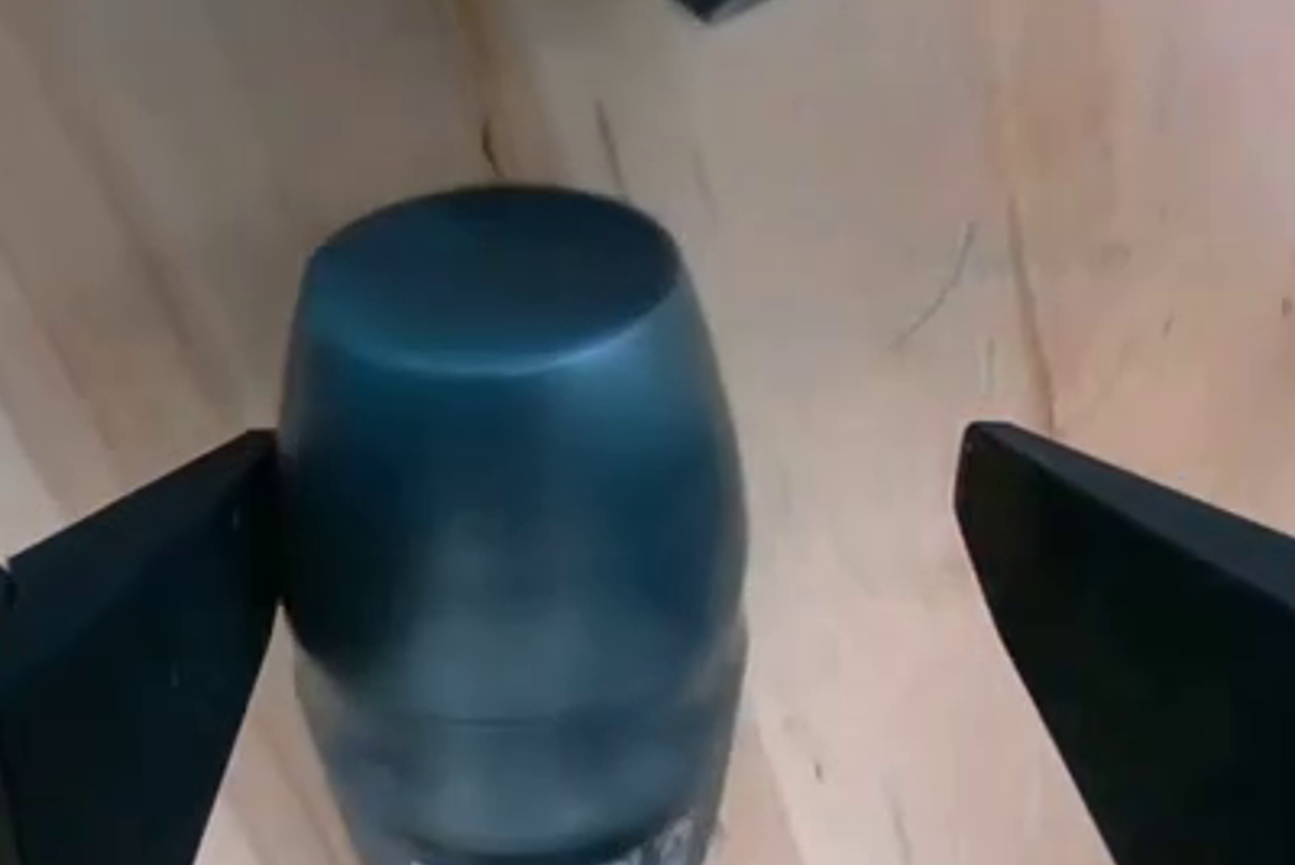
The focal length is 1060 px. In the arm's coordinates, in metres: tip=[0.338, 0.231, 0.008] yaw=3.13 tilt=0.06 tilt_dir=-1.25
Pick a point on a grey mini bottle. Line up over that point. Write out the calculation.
Grey mini bottle: at (509, 523)
Going straight down, the gripper lands at: (654, 485)
Error right in the picture ≈ -0.014 m
Error up in the picture ≈ 0.009 m (measured parallel to the ground, though from here the point appears below the landing spot)
Picture right, in the arm's axes = (cos(yaw), sin(yaw)) = (cos(3.13), sin(3.13)) = (-1.000, 0.012)
Picture up, in the arm's axes = (-sin(yaw), cos(yaw)) = (-0.012, -1.000)
Move = error right · picture right + error up · picture up = -0.014 · (-1.000, 0.012) + 0.009 · (-0.012, -1.000) = (0.014, -0.009) m
Goal = tip + move = (0.338, 0.231) + (0.014, -0.009) = (0.352, 0.222) m
Length of the move = √(0.014² + (-0.009)²) = 0.017 m
Lined up before moving (within 0.02 m)? 0.017 < 0.02, so yes
